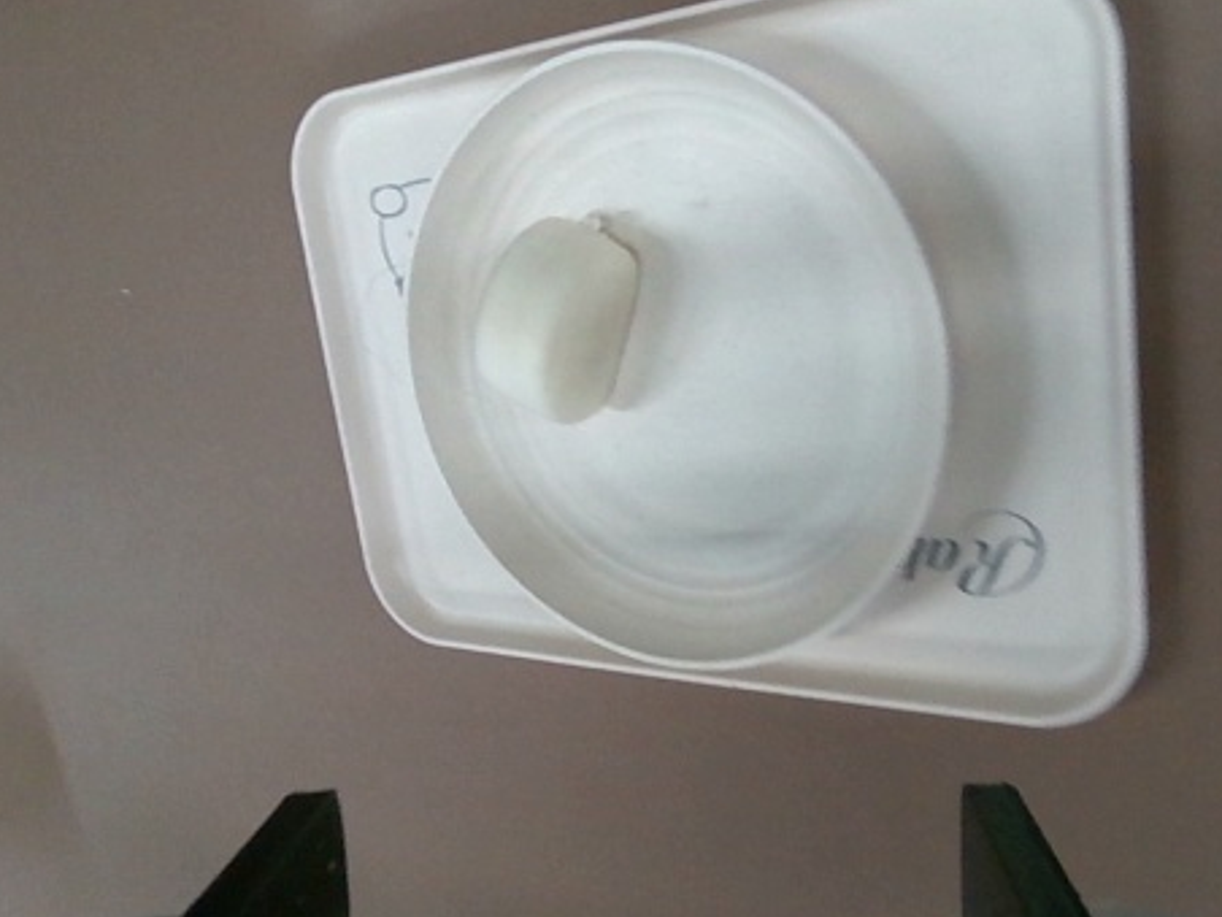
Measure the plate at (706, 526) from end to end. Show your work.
Physical size ≈ 20.5 cm
Edge pixels: (554, 61), (799, 639)
Apparent size = sqrt((799 - 554)^2 + (639 - 61)^2) = 628 px
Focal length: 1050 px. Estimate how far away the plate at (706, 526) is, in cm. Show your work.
Distance = focal length * physical size / apparent size = 1050 * 20.5 / 628 = 34.3 cm
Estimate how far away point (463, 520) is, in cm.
42.2
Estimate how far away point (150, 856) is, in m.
0.627
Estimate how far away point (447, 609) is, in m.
0.440
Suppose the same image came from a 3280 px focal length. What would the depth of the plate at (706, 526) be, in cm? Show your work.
Distance = focal length * physical size / apparent size = 3280 * 20.5 / 628 = 107.1 cm
